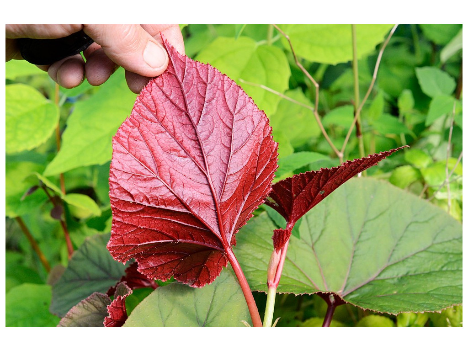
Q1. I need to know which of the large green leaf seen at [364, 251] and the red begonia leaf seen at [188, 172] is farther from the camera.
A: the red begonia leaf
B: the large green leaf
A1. B

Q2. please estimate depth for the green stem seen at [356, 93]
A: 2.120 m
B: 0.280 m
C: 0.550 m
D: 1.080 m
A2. C

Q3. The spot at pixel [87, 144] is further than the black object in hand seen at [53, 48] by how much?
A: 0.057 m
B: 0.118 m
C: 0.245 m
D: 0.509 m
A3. B

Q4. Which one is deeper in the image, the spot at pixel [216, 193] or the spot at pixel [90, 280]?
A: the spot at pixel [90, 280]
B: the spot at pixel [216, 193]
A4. A

